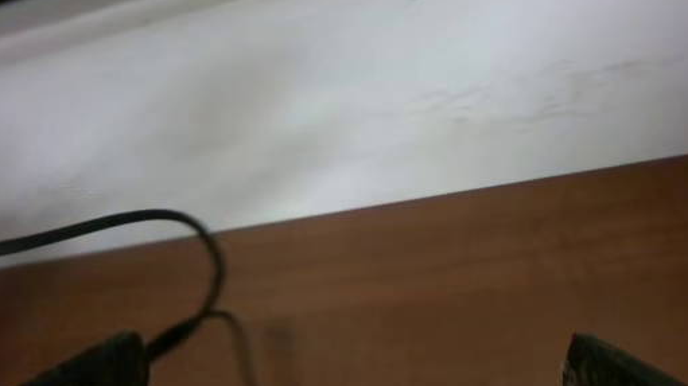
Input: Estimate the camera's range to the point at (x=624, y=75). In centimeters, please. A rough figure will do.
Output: The camera is 44 cm from the point at (x=624, y=75).
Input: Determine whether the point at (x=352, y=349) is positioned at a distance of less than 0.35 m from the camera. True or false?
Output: false
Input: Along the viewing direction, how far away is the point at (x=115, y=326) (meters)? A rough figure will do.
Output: I'd estimate 0.67 m.
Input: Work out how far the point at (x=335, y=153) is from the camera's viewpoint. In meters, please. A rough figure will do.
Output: The camera is 0.55 m from the point at (x=335, y=153).
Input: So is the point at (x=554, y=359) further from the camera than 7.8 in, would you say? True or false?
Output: true
